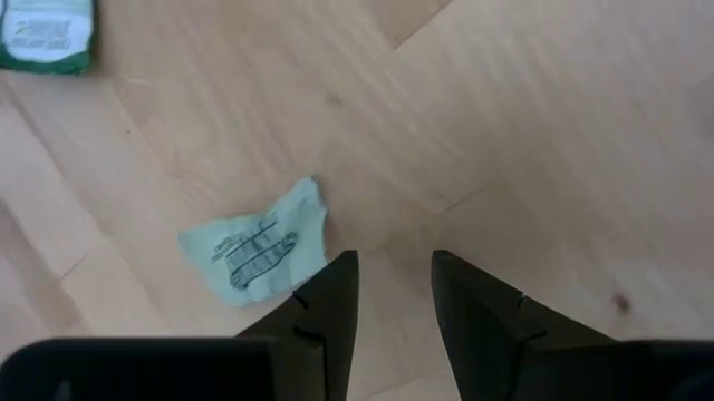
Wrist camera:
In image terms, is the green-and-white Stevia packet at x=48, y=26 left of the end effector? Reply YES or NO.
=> YES
